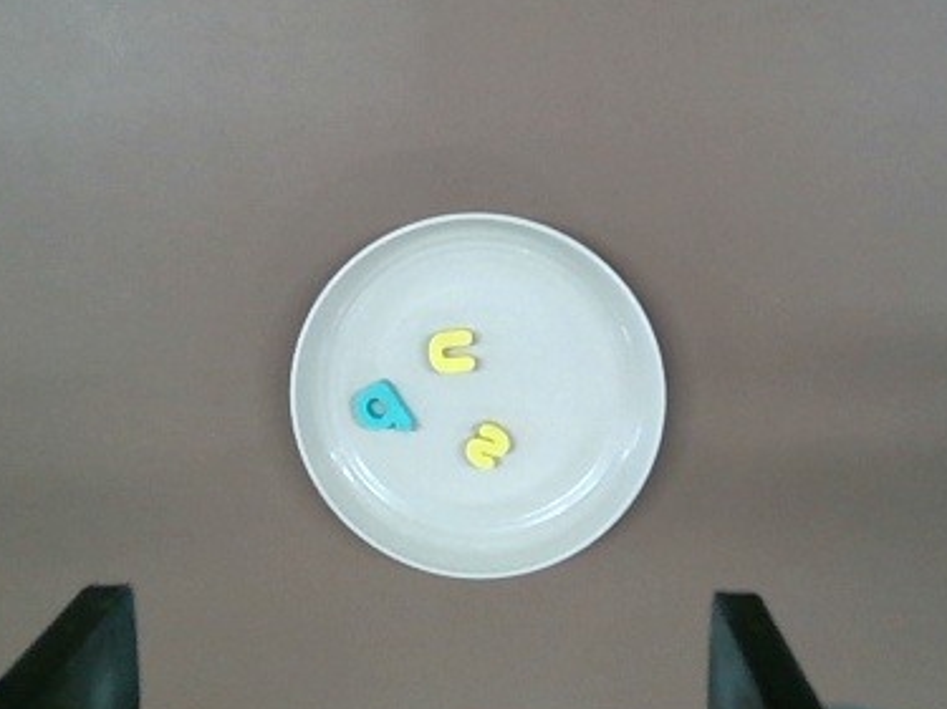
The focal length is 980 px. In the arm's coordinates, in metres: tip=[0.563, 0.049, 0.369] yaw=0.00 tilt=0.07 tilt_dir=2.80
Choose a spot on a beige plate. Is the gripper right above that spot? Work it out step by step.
Beige plate: pixel (342, 483)
Where the gripper would land: (511, 305)
Error right in the image ≈ -0.095 m
Error up in the image ≈ -0.098 m
Image right, in the arm's axes = (cos(yaw), sin(yaw)) = (cos(0.00), sin(0.00)) = (1.000, 0.000)
Image up, in the arm's axes = (-sin(yaw), cos(yaw)) = (0.000, 1.000)
Move = error right × image right + error up × image up = -0.095 × (1.000, 0.000) + (-0.098) × (0.000, 1.000) = (-0.095, -0.098) m
Goal = tip + move = (0.563, 0.049) + (-0.095, -0.098) = (0.468, -0.049) m
Length of the move = √((-0.095)² + (-0.098)²) = 0.136 m
Lined up (within 0.02 m)? 0.136 ≥ 0.02, so no
